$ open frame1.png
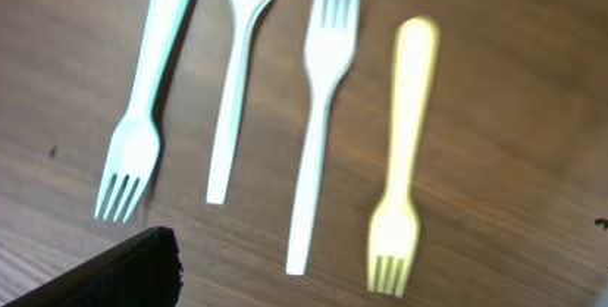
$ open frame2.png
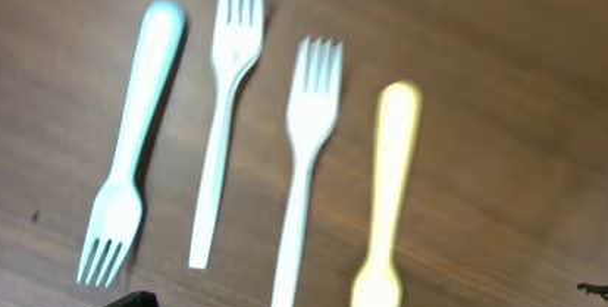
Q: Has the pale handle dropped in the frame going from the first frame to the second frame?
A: yes
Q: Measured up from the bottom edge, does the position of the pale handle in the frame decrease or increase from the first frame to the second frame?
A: decrease
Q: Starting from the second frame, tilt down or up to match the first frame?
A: down
